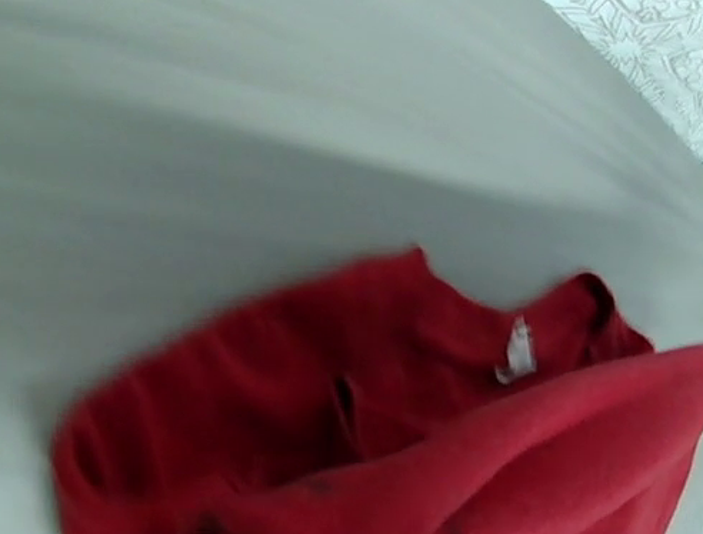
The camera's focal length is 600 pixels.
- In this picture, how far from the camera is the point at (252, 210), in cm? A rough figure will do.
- 17 cm
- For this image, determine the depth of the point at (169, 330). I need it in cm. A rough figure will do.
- 14 cm
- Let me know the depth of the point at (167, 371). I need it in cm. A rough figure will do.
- 14 cm
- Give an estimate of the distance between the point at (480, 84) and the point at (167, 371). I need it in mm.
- 195 mm
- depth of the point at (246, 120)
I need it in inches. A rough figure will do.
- 7 in
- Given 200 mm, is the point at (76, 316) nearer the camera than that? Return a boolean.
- true
